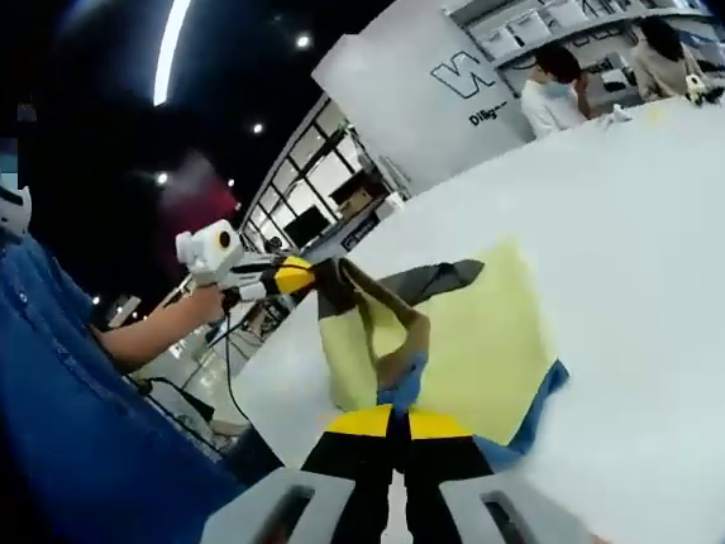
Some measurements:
(1) the spot at pixel x=447, y=435 vs the blue template sheet at pixel x=534, y=413, which is further away
Reply in plain English.
Solution: The blue template sheet at pixel x=534, y=413, I'd say.
(2) which is nearer, the spot at pixel x=390, y=68 or the spot at pixel x=473, y=416
Reply in plain English.
Solution: The spot at pixel x=473, y=416 is closer to the camera.
(3) Which one's further back, the spot at pixel x=459, y=163 or the spot at pixel x=437, y=60? Reply in plain English.
Solution: The spot at pixel x=459, y=163 is farther.
